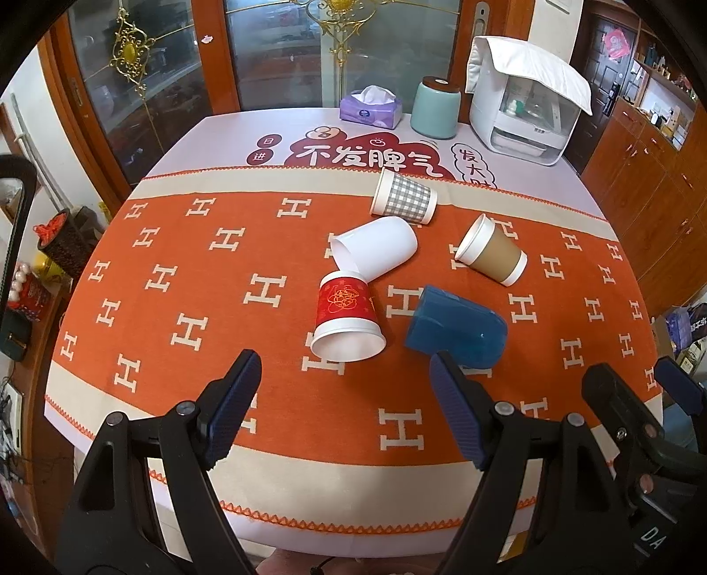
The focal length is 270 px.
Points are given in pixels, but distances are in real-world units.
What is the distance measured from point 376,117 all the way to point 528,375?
624 mm

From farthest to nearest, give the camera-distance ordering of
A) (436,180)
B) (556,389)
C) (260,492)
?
(436,180) > (556,389) > (260,492)

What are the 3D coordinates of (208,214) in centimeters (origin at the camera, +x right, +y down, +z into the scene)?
(-24.3, -11.4, 42.1)

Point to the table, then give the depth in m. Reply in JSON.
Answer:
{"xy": [247, 473], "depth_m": 0.222}

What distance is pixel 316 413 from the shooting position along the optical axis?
0.865 feet

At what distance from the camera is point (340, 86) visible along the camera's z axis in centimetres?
66.2

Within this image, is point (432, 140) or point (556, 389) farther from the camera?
point (432, 140)

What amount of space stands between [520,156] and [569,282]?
407 millimetres

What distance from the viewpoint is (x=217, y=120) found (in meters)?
0.66

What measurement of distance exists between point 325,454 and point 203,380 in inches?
6.45

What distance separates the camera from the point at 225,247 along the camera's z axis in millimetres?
381

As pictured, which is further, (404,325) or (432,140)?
(432,140)

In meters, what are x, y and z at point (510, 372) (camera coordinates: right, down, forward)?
(0.206, 0.117, 0.286)

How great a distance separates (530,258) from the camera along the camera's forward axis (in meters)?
0.39

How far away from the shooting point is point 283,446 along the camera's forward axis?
24.2 centimetres

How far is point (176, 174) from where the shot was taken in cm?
49.9

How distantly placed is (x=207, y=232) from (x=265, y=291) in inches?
6.45

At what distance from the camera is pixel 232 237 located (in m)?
0.39
